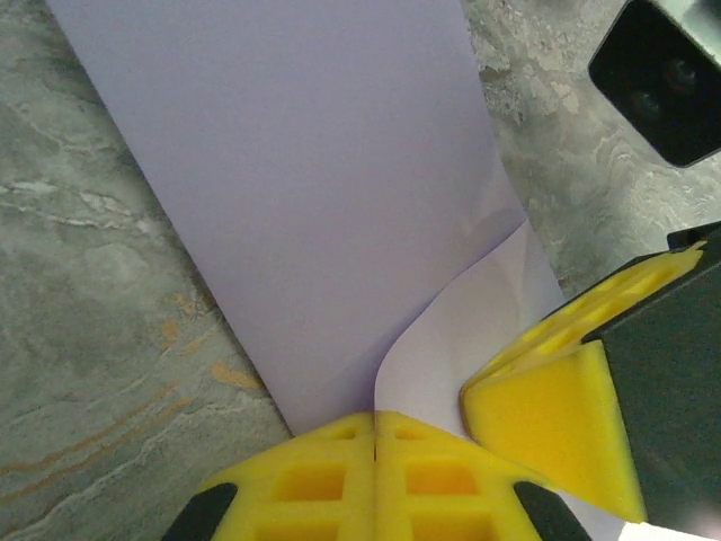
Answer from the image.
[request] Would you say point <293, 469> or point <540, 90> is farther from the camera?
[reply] Point <540, 90>.
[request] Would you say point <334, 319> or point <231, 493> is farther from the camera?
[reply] Point <334, 319>.
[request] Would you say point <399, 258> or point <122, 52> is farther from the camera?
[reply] Point <399, 258>.
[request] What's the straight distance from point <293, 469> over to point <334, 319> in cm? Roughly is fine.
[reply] 3 cm.
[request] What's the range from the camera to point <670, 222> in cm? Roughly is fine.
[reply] 20 cm.
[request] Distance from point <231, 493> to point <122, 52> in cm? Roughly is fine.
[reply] 8 cm.
